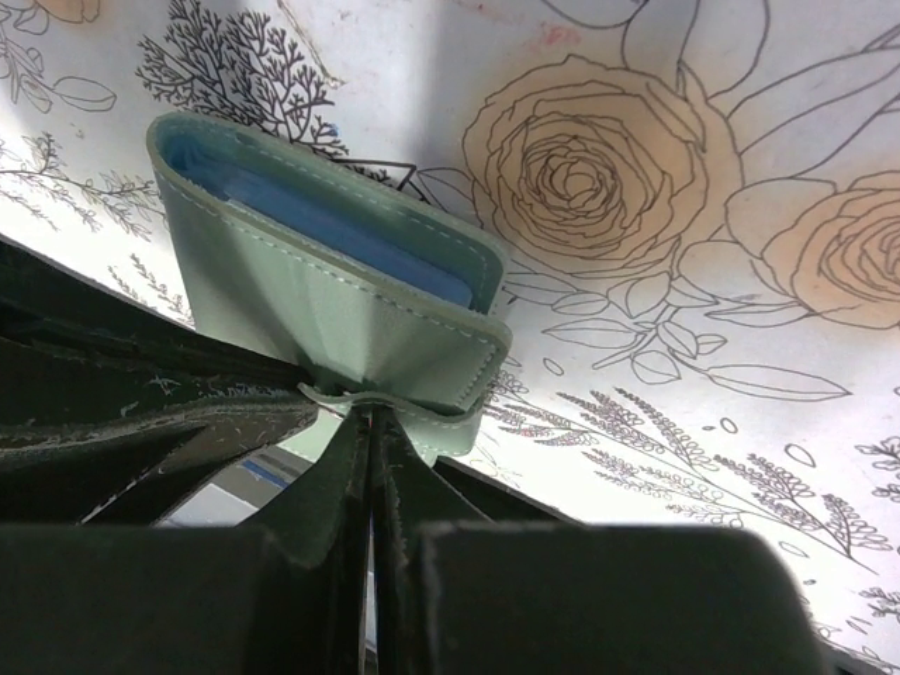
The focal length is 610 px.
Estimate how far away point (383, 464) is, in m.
0.104
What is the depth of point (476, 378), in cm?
12.0
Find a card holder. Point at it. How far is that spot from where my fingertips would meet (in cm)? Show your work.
Where the fingertips would meet: at (372, 419), depth ≈ 14.9 cm
Card holder: at (342, 280), depth ≈ 11.5 cm
Forward = object depth − fingertip depth = 11.5 − 14.9 = -3.4 cm
Right of the fingertips ≈ -0.5 cm
Down from the fingertips ≈ -3.0 cm
Straight-line distance = √(forward² + right² + down²) = √((-3.4)² + (-0.5)² + (-3.0)²) = 4.6 cm
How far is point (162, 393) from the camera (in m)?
0.111
